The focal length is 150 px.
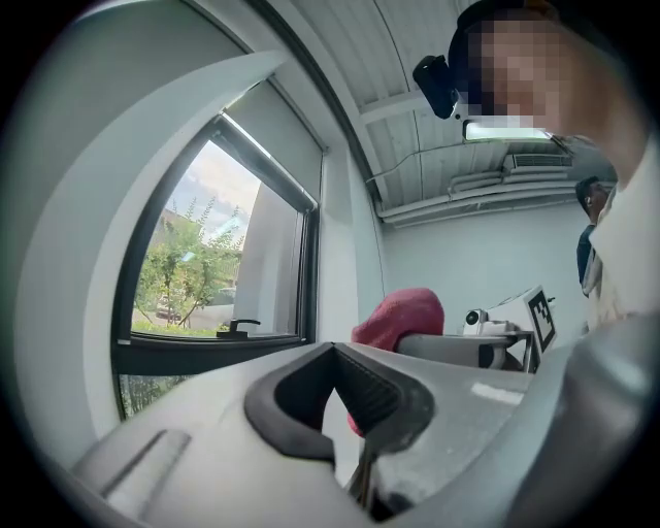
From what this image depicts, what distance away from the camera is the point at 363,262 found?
918 mm

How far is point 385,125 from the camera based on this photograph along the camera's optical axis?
1.172m

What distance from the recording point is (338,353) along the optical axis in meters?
0.095

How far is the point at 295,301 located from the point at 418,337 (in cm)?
73.9

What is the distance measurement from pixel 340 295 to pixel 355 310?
107 mm

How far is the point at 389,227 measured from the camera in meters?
2.330

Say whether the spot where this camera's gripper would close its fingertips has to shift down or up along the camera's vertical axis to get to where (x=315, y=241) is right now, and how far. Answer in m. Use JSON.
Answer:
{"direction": "up", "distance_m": 0.191}

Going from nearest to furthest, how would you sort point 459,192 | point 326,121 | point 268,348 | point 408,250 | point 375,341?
point 375,341 → point 268,348 → point 326,121 → point 459,192 → point 408,250

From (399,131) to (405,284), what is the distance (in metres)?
1.840

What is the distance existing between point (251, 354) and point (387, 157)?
210.0 centimetres

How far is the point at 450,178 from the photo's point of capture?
1.674 meters

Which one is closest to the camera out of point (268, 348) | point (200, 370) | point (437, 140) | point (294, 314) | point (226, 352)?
point (200, 370)

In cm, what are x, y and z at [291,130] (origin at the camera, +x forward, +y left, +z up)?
(79.3, 25.1, 86.1)

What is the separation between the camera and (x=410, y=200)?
2.157m

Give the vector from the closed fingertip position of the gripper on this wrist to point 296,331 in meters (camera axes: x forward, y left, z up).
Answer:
(0.626, 0.179, -0.280)

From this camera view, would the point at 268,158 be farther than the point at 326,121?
No

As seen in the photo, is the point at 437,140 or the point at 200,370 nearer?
the point at 200,370

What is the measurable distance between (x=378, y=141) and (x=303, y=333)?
6.148ft

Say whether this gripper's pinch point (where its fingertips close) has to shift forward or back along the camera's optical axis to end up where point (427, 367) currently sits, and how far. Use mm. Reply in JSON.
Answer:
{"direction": "back", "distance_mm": 49}

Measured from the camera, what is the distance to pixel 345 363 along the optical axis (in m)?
0.089

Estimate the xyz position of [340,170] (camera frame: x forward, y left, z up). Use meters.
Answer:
(1.022, -0.073, 0.685)

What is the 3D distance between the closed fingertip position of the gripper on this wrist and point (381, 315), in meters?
0.034

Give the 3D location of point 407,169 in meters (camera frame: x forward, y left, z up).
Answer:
(1.654, -0.966, 1.200)

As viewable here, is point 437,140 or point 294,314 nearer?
point 294,314

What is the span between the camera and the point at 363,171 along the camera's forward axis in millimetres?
1606

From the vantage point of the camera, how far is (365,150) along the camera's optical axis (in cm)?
128.4

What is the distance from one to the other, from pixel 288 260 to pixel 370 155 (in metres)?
1.310
